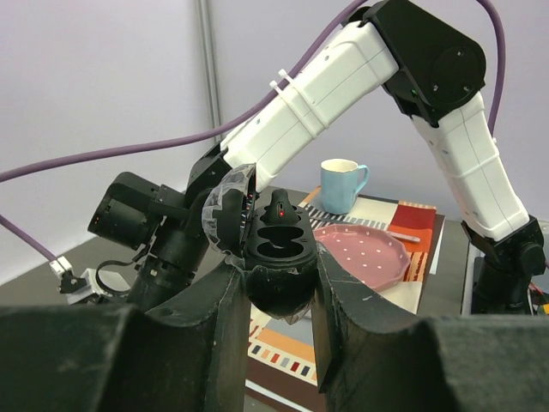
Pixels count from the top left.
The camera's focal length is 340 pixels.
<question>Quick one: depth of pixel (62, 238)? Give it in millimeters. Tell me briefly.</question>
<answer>The distance from the camera to pixel (62, 238) is 695 mm.</answer>
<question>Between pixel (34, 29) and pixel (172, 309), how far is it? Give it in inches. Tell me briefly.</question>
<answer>Going straight from pixel (172, 309) to pixel (34, 29) covers 28.7 in.</answer>
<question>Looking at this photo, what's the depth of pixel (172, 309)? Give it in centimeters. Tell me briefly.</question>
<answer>Relative to the camera, pixel (172, 309) sits at a depth of 7.7 cm.</answer>
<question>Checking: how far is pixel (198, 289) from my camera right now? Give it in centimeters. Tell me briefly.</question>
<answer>Looking through the camera, pixel (198, 289) is about 9.3 cm away.</answer>
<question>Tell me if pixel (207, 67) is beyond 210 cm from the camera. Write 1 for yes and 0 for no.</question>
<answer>0</answer>
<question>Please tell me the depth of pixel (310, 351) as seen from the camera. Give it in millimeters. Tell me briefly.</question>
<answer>Pixel (310, 351) appears at a camera distance of 436 mm.</answer>
